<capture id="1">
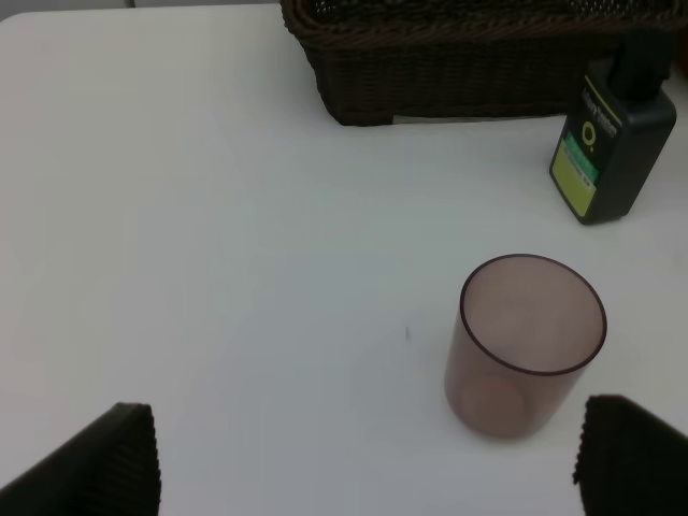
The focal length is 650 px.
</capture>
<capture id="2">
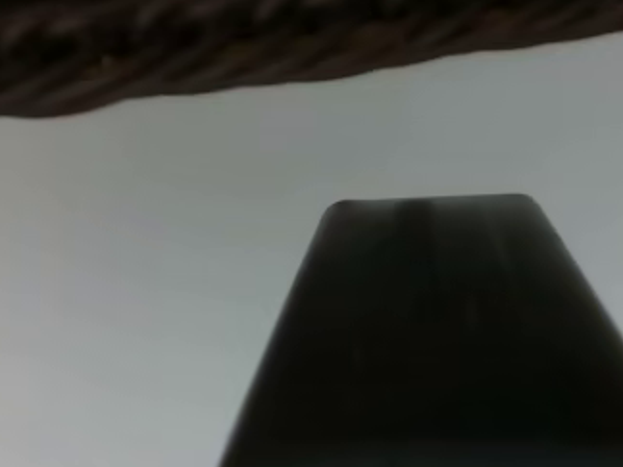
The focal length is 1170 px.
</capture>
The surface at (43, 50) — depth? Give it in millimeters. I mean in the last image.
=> Approx. 165 mm.
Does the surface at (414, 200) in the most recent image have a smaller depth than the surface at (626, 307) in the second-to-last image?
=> Yes.
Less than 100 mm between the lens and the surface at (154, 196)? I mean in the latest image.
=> No.
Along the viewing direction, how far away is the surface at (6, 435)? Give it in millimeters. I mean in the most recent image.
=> Approx. 267 mm.
